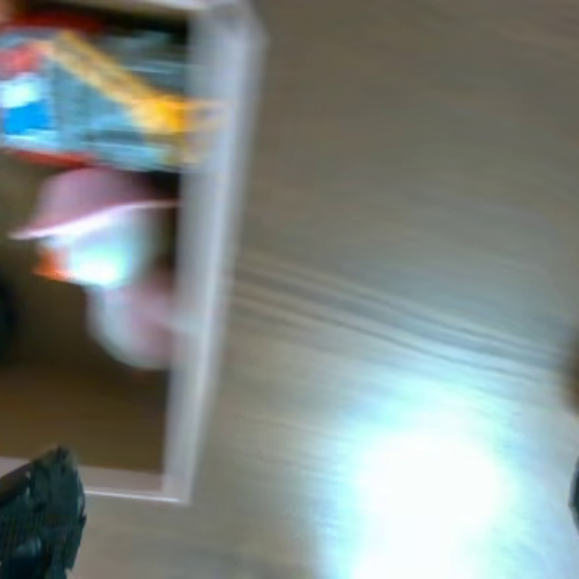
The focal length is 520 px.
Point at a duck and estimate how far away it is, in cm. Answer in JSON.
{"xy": [97, 227], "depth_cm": 22.3}
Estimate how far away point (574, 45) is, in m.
0.271
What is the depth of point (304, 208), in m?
0.288
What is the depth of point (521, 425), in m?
0.347
